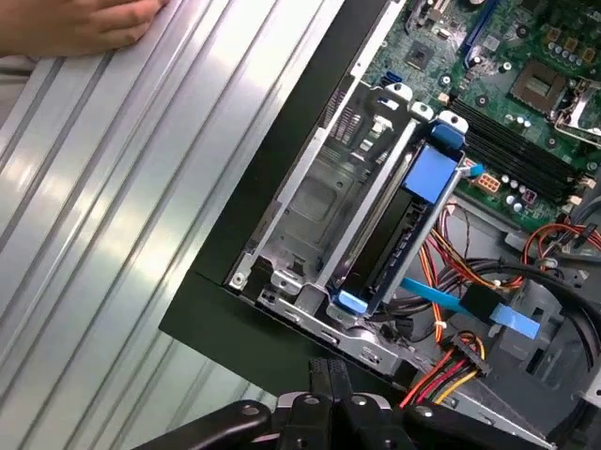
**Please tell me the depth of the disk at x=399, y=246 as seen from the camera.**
20.9 centimeters or so.

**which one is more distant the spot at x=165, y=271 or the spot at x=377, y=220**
The spot at x=165, y=271 sits farther back.

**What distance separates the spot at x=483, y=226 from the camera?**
The depth is 35.3 centimeters.

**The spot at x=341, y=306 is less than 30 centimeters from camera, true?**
yes

